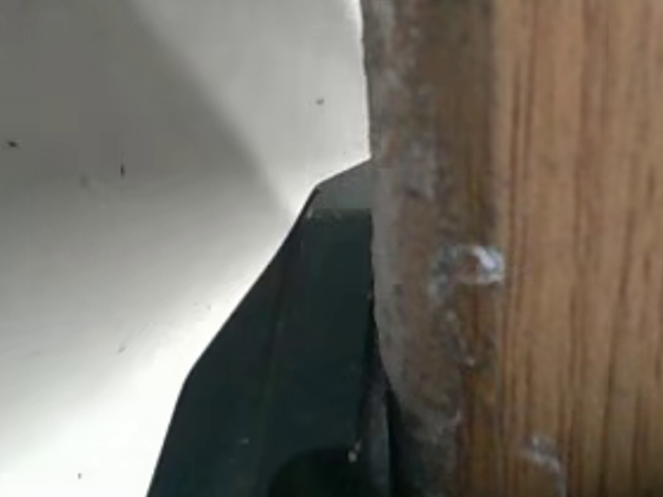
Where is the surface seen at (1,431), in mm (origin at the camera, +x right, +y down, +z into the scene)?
(-40, 22, 125)

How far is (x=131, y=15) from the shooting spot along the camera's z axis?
146 mm

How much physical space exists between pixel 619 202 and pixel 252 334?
0.098ft

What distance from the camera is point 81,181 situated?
0.135 m

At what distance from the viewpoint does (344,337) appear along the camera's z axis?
2.57 inches

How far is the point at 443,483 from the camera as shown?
59 mm

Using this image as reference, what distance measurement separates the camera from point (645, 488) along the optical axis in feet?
0.185

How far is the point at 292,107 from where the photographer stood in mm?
173

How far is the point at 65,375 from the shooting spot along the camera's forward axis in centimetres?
13.2

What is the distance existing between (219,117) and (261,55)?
0.017 metres

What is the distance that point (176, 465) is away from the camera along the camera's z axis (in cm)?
6.3

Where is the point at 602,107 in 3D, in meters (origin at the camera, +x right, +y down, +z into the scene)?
(0.015, -0.008, 0.049)

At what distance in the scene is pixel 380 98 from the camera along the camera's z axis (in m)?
0.052

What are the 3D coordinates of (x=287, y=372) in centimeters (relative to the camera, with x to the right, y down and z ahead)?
(-0.3, 0.8, 6.4)

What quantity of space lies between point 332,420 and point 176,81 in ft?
0.333

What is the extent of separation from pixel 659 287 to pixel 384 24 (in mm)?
21
